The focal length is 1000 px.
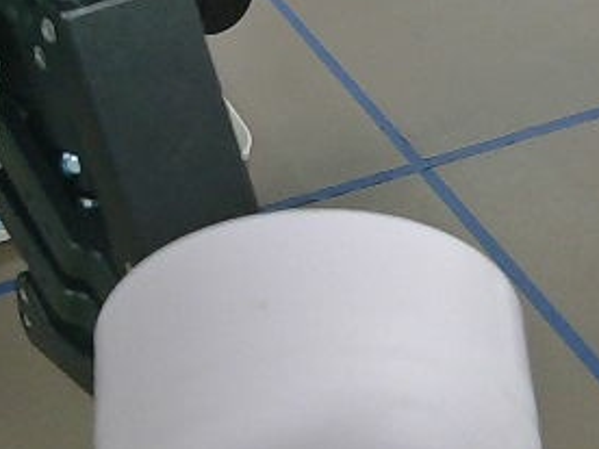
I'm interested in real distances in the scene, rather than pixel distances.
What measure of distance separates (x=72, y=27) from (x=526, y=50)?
0.636 meters

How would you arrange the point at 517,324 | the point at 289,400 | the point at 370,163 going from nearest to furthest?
1. the point at 289,400
2. the point at 517,324
3. the point at 370,163

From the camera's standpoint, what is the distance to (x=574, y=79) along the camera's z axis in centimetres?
76.2

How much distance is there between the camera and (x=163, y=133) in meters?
0.218

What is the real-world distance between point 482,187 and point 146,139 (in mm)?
480

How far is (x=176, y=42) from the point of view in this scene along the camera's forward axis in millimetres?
217

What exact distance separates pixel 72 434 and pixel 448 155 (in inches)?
12.58

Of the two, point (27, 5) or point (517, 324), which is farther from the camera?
point (27, 5)

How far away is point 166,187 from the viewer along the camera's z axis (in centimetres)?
22.0

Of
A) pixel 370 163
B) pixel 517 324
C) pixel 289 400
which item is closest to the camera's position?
pixel 289 400

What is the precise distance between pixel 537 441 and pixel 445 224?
473 mm

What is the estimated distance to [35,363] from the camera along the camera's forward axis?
55.9 centimetres

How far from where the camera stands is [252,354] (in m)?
0.154

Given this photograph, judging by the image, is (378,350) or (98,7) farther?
(98,7)

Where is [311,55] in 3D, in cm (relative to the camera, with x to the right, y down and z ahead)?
(1.0, -13.4, 79.0)

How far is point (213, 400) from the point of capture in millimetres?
154

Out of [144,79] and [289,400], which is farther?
[144,79]

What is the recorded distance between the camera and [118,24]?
0.211 meters

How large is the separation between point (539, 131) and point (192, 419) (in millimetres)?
601

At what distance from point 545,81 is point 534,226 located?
16.7 cm

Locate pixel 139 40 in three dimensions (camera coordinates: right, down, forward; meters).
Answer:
(-0.034, -0.040, 0.213)

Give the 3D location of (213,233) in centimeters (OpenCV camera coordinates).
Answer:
(-1.5, 0.1, 17.1)

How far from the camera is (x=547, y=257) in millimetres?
623
